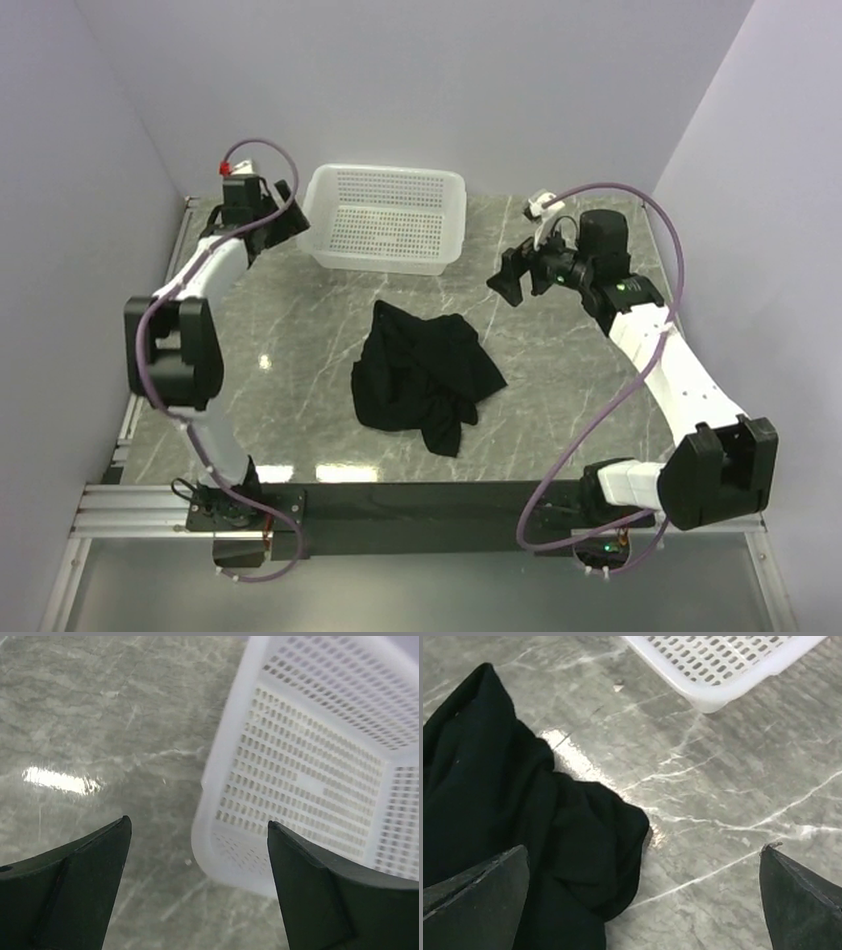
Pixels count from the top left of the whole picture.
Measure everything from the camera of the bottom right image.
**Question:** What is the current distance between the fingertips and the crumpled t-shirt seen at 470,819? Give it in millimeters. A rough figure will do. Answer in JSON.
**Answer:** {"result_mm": 179}

